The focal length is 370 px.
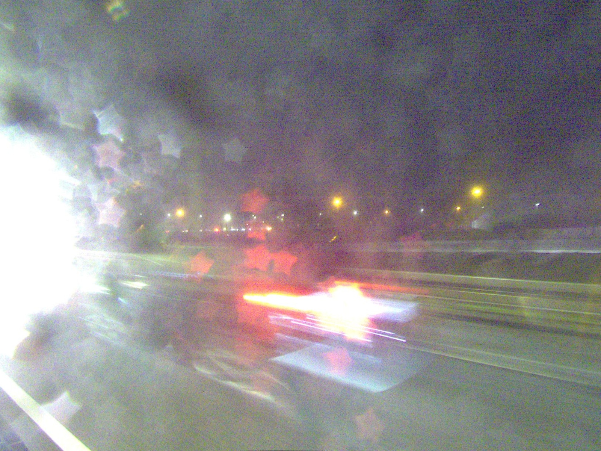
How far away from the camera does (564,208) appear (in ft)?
34.9

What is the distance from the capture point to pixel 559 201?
33.0 feet

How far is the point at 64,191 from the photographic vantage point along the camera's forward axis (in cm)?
1802

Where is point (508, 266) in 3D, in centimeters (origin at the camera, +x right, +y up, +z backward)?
(604, -117, -1126)

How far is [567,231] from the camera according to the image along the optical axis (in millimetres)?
10000

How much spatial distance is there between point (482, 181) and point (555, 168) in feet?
5.96

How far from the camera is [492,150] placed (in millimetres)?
11392

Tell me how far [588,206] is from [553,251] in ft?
4.74

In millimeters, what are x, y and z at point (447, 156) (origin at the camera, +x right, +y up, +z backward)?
(4348, 1972, -11338)

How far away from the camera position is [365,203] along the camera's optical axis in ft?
36.9

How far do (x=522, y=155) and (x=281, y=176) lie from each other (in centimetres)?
1289

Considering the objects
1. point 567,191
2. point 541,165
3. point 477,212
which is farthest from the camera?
point 477,212

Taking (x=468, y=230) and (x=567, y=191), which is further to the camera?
(x=468, y=230)

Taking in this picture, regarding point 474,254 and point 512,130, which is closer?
point 474,254

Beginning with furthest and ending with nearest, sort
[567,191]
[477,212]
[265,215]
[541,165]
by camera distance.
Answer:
[265,215]
[477,212]
[541,165]
[567,191]

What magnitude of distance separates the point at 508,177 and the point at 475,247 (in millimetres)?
2908

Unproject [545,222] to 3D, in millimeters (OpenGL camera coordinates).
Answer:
(6804, 74, -10821)

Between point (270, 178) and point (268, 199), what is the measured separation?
138 inches

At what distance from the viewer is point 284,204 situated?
21.9 m

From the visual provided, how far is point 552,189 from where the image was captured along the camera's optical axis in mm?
11250

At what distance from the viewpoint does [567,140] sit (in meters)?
10.5

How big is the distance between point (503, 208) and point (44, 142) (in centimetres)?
2010

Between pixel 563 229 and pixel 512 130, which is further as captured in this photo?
pixel 512 130
